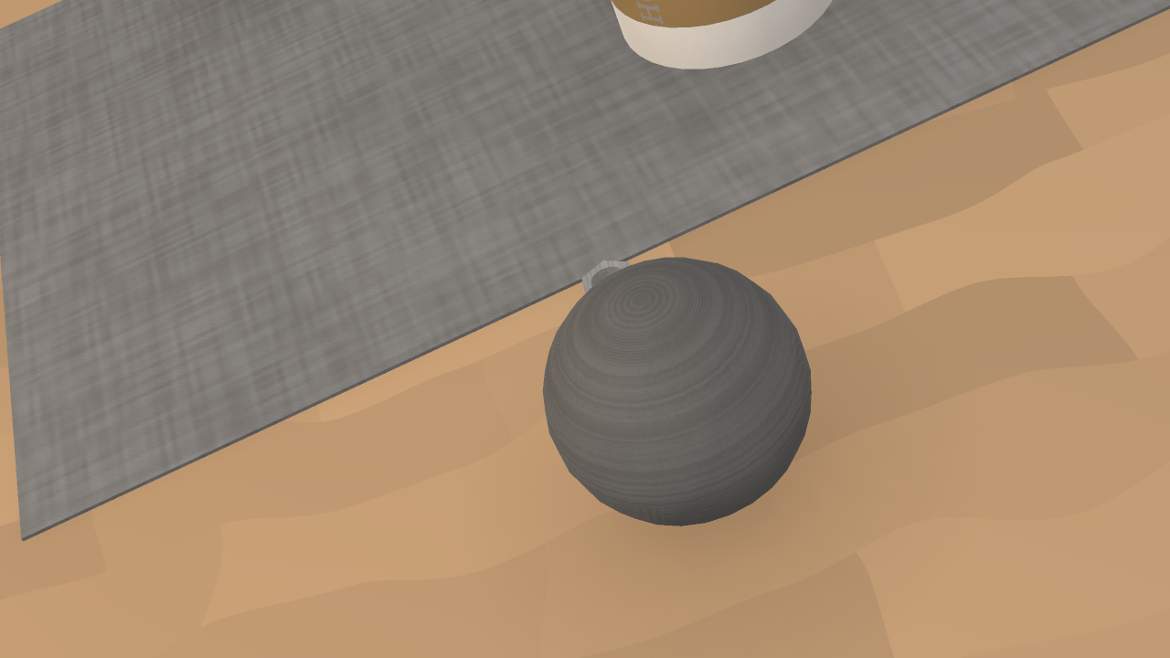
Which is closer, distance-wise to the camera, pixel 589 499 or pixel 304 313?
pixel 589 499

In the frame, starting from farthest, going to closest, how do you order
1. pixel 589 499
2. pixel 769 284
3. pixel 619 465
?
pixel 769 284 → pixel 589 499 → pixel 619 465

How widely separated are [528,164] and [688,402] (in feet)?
0.522

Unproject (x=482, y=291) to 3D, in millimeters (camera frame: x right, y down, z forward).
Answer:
(-27, -10, 434)

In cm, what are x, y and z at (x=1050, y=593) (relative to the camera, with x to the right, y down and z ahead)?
(9.1, 5.2, 32.4)

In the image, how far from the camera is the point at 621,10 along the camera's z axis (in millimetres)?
475

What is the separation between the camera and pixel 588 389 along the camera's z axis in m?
0.330

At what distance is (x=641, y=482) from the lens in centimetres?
33.0

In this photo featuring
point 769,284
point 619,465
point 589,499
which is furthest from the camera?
point 769,284

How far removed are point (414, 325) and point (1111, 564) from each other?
0.622 feet

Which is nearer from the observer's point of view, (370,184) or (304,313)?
(304,313)

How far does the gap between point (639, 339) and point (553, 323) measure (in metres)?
0.095

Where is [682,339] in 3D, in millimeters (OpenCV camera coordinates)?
(19, 2, 325)

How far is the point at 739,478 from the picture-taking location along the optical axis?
331mm

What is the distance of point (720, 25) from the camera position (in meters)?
0.459

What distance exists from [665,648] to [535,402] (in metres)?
0.082

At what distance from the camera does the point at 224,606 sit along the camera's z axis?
38.7 cm

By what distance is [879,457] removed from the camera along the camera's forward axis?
0.359m

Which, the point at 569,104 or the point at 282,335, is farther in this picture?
the point at 569,104

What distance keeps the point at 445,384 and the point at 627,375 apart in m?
0.100

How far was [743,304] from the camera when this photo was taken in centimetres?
33.3

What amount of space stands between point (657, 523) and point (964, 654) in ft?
0.221

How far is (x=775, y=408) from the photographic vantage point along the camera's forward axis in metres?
0.330
